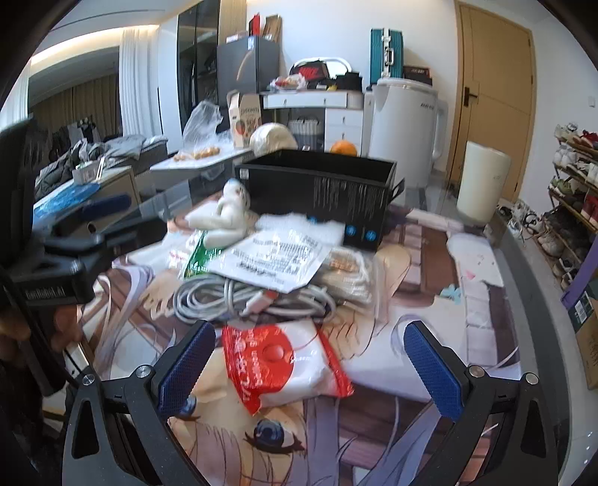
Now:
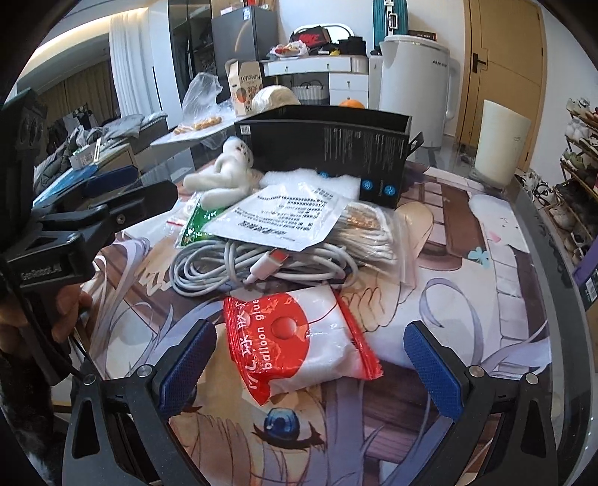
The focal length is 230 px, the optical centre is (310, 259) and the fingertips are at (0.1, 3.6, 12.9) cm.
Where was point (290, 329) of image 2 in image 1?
[278, 354]
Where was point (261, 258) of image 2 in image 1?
[256, 296]
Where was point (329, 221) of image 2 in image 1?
[313, 266]
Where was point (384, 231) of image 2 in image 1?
[362, 274]
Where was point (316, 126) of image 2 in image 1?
[307, 176]
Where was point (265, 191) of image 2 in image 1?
[260, 235]
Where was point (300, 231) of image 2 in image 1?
[288, 275]
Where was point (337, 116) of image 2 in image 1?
[327, 163]
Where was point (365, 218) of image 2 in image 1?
[346, 262]
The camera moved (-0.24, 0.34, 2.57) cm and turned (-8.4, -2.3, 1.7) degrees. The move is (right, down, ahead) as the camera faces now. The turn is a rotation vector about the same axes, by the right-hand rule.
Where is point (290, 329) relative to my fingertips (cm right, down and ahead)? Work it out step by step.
In image 1: (278, 354)
Lens distortion: too large to triangulate
Depth by eye ≈ 10.2 cm
Right of the camera = (x - centre x) × depth / focal length = (290 - 310) × 10.2 / 230 = -0.9 cm
Down from the camera = (y - centre y) × depth / focal length = (329 - 259) × 10.2 / 230 = 3.1 cm
From the fingertips = (right, down, depth) - fingertips = (-0.9, 3.1, 10.2) - (0.1, 3.6, 12.9) = (-1.0, -0.5, -2.7) cm
Between the fingers? maybe
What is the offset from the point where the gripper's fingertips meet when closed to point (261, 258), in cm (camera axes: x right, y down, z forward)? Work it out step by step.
In image 1: (256, 296)
Lens distortion: small
Corrected for the turn = (256, 296) rotated by (8.4, 2.3, -1.7) degrees = (267, 263)
Parallax in x = 267 - 261 = 6 px, too small to triangulate
Depth by eye ≈ 11.2 cm
Right of the camera = (x - centre x) × depth / focal length = (261 - 310) × 11.2 / 230 = -2.4 cm
Down from the camera = (y - centre y) × depth / focal length = (258 - 259) × 11.2 / 230 = 0.0 cm
From the fingertips = (right, down, depth) - fingertips = (-2.4, 0.0, 11.2) - (0.1, 3.6, 12.9) = (-2.5, -3.6, -1.7) cm
Between the fingers? no
